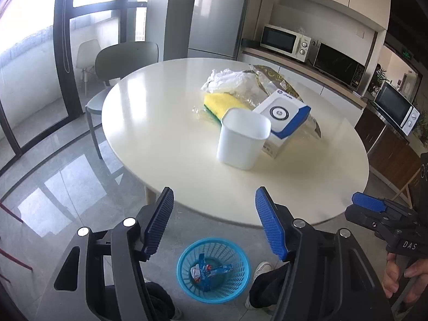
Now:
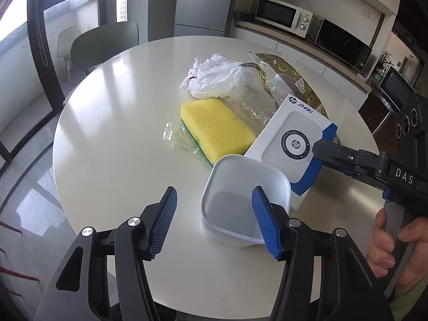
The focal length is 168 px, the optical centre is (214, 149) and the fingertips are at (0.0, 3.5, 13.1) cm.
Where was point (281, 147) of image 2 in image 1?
[269, 113]
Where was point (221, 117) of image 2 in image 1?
[231, 101]
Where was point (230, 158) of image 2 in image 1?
[235, 108]
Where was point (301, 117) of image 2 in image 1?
[284, 100]
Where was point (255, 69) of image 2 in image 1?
[252, 74]
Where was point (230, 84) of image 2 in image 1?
[236, 82]
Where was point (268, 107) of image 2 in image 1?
[262, 98]
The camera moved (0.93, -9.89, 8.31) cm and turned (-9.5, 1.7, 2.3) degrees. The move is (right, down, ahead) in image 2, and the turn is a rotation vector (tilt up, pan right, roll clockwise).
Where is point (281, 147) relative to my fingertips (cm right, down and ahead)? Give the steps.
Same point in image 1: (269, 113)
Lens distortion: small
Without the rotation = (269, 113) rotated by (9.5, -1.7, -2.3) degrees = (264, 81)
Disparity in y = 81 - 147 = -66 px
Pixels from centre = 81 - 149 = -68 px
Depth = (focal length * move down - pixels from centre * move ahead) / disparity = (168 * (-9.89) - (-68) * 8.31) / (-66) = (-1661.52 - (-565.08)) / (-66) = -1096.44 / (-66) = 16.6 cm
Right of the camera ~ 7.1 cm
Down from the camera ~ -0.3 cm
Offset = (right, down, depth) - fingertips = (7.1, -0.3, 16.6) - (0.0, 3.5, 13.1) = (7.1, -3.8, 3.5) cm
Between the fingers? no
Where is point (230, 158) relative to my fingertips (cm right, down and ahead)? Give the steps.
Same point in image 1: (235, 108)
Lens distortion: small
Without the rotation = (235, 108) rotated by (9.5, -1.7, -2.3) degrees = (229, 76)
Disparity in y = 76 - 158 = -82 px
Pixels from centre = 76 - 149 = -73 px
Depth = (focal length * move down - pixels from centre * move ahead) / disparity = (168 * (-9.89) - (-73) * 8.31) / (-82) = (-1661.52 - (-606.63)) / (-82) = -1054.89 / (-82) = 12.9 cm
Right of the camera = (x - centre x) * depth / focal length = (230 - 214) * 12.9 / 168 = 1.2 cm
Down from the camera = (y - centre y) * depth / focal length = (158 - 149) * 12.9 / 168 = 0.7 cm
Offset = (right, down, depth) - fingertips = (1.2, 0.7, 12.9) - (0.0, 3.5, 13.1) = (1.2, -2.8, -0.2) cm
Between the fingers? no
